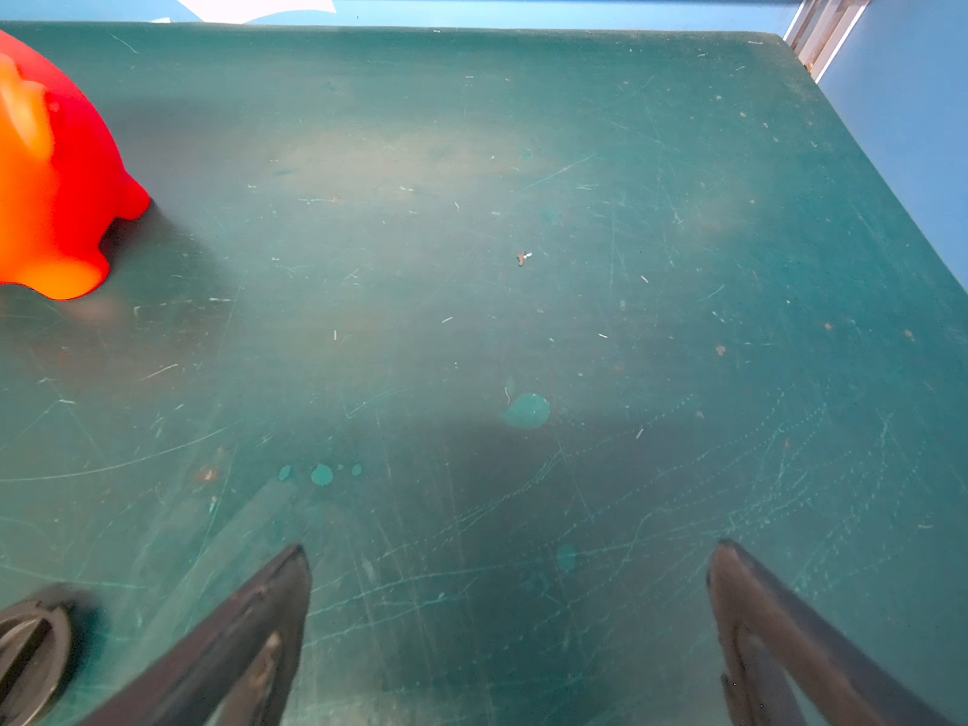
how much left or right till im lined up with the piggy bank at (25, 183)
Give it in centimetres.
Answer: Probably 19.1 cm left.
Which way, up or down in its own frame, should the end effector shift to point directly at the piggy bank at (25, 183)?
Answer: It's up.
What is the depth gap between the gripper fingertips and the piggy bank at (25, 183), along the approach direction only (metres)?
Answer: Something like 0.107 m.
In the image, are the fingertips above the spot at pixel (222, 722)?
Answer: Yes.
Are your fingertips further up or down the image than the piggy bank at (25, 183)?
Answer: The fingertips are further down in the image.
